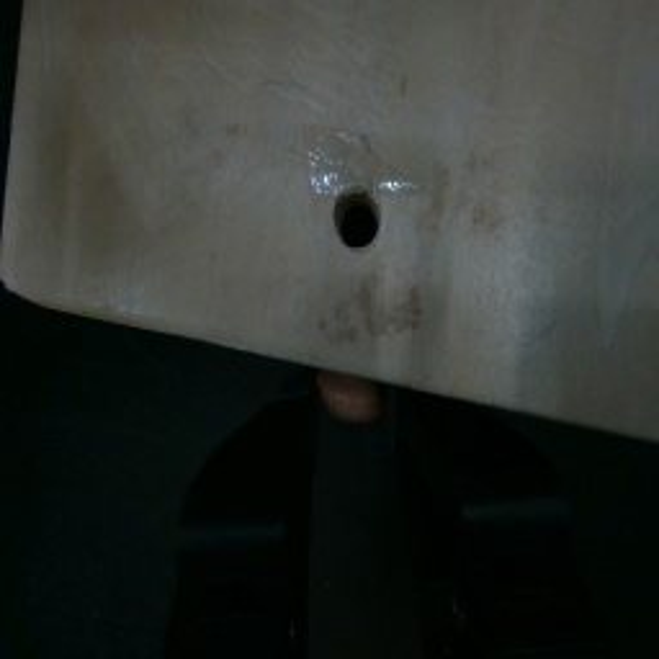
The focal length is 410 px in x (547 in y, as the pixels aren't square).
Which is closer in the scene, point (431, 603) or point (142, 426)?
point (431, 603)

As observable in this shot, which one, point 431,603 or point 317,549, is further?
point 317,549

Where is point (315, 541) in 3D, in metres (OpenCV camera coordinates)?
(-0.006, 0.063, 0.158)

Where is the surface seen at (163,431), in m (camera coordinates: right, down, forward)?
(-0.069, 0.032, 0.166)

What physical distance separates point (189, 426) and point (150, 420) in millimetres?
17

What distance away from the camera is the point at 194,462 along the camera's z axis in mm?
165

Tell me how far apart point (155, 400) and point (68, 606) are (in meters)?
0.077

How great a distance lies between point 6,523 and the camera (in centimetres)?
17.2

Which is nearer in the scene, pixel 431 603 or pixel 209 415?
pixel 431 603

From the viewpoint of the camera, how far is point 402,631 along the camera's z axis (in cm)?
15.5

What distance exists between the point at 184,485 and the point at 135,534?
27mm

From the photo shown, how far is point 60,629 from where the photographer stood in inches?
6.70

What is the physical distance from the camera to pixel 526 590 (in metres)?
0.067

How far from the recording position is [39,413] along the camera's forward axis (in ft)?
0.560

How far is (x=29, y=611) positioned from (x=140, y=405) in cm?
8.3

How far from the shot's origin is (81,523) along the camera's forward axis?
6.67 inches

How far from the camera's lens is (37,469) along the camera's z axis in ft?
0.560

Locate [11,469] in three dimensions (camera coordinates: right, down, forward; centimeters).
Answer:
(-13.8, 4.6, 17.2)

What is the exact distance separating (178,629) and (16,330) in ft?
0.516

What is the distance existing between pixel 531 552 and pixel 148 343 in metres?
0.149

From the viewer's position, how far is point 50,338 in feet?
0.559
